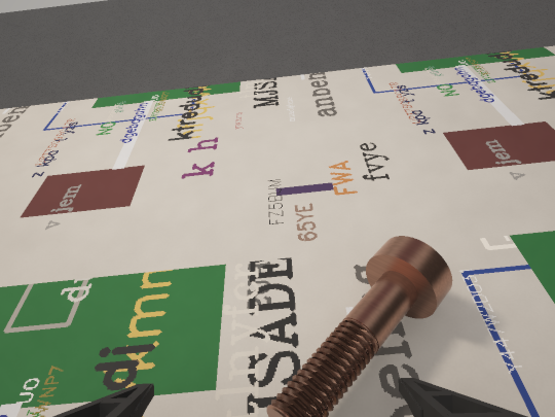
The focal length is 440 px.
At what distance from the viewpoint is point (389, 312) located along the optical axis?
15.6 cm

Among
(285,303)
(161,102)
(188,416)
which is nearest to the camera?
(188,416)

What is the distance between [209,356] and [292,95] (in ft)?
0.761

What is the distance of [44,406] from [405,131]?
24.3cm

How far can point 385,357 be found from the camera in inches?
6.54

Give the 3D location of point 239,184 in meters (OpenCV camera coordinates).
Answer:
(-0.022, -0.014, 0.262)

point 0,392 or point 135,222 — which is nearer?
point 0,392

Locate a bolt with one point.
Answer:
(362, 333)

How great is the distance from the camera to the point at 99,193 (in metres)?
0.271

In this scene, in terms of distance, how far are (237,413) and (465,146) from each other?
0.661 feet

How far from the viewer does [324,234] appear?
0.726ft

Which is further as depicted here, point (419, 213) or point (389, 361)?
point (419, 213)

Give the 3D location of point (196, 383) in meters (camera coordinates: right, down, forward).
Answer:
(-0.030, 0.065, 0.166)

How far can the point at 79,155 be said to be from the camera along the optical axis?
1.015ft

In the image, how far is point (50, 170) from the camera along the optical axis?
0.298 m

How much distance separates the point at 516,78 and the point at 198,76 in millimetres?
2278

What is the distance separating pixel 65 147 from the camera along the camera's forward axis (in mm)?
321

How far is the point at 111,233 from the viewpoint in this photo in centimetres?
24.0
